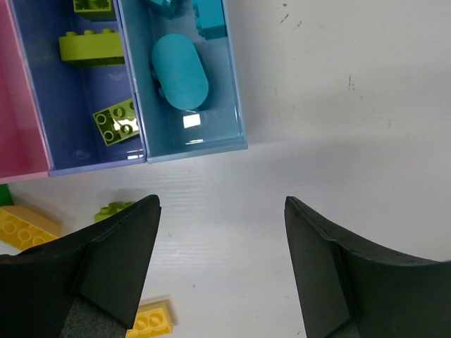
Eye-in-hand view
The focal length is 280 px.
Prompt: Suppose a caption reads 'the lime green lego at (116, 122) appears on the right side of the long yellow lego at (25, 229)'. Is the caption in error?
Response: no

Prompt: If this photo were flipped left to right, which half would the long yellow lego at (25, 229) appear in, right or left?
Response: right

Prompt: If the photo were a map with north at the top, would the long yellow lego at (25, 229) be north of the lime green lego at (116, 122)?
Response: no

